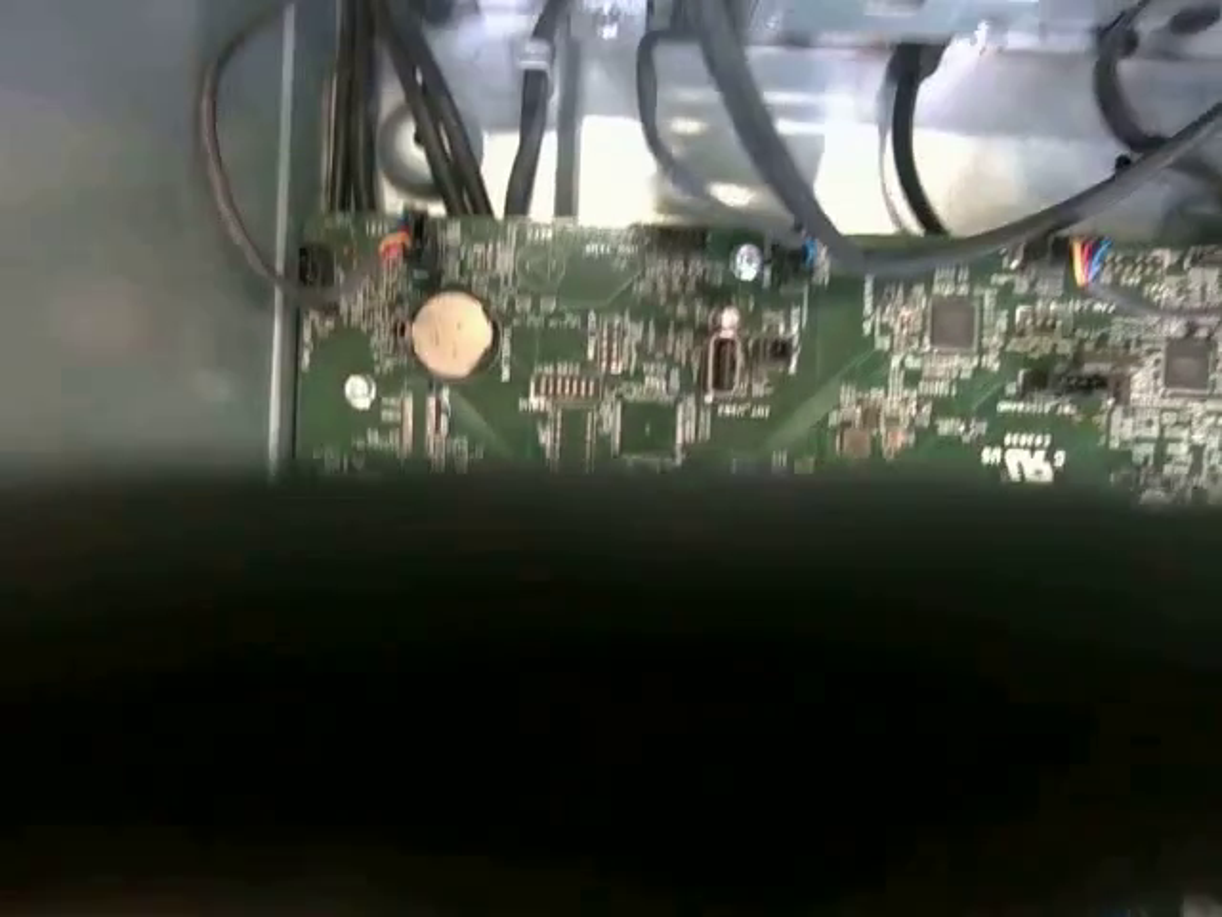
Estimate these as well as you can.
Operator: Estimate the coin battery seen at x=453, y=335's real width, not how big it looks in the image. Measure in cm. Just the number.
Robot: 2.0
